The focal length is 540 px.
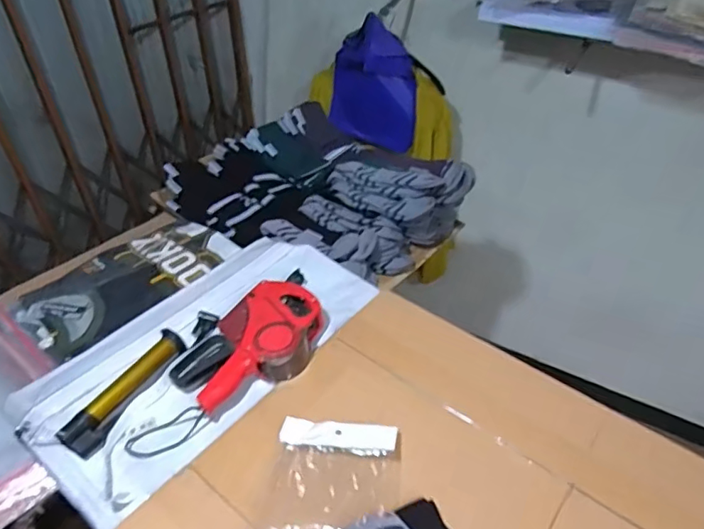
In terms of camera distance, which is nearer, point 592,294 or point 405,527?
point 405,527

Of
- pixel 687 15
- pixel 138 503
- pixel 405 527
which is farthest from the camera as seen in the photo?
pixel 687 15

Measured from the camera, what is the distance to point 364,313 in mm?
815

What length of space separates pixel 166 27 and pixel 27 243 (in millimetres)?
870

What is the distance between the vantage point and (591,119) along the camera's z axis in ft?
5.069

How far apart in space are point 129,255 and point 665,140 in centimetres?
140.3

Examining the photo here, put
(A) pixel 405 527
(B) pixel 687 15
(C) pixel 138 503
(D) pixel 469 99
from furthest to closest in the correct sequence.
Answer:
(D) pixel 469 99
(B) pixel 687 15
(C) pixel 138 503
(A) pixel 405 527

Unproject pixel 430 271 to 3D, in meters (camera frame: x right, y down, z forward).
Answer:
(0.260, 0.022, 1.787)

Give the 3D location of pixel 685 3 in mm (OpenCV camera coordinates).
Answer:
(642, -500, 1025)

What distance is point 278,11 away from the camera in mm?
1882

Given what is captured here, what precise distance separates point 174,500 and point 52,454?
171 millimetres

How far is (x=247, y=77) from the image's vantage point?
210.6 centimetres

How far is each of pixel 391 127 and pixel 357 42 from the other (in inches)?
10.00

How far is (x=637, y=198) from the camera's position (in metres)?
1.605

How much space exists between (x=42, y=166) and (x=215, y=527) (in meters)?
1.597

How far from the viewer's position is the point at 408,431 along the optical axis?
2.213 ft

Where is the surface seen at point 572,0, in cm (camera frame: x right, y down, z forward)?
(48.1, -57.4, 116.4)

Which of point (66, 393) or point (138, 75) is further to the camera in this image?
point (138, 75)

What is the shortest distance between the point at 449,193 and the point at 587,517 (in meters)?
0.594

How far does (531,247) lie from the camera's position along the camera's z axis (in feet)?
6.070

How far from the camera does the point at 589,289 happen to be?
1.792 m

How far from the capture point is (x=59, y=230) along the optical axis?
1892 mm

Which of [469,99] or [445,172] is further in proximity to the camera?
[469,99]
